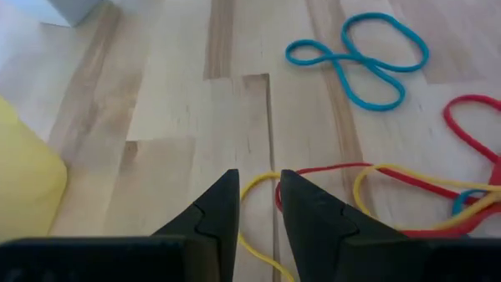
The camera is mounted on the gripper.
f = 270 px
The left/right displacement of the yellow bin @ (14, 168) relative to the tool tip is 10.8 centimeters left.
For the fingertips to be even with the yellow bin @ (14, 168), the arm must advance 0.9 centimeters.
